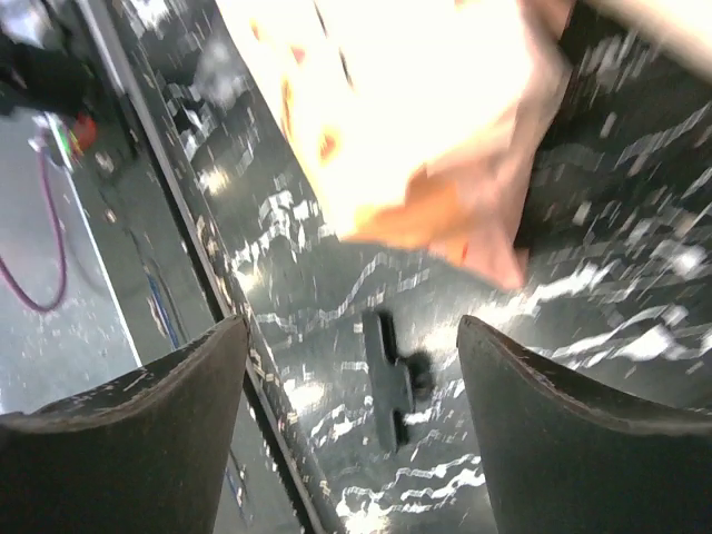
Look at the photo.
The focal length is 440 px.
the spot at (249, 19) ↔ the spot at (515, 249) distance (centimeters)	19
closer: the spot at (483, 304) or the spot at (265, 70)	spot at (265, 70)
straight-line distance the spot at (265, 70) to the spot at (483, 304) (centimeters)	18
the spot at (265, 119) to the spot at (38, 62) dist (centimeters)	23
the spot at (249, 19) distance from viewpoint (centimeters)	21
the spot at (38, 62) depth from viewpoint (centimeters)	38
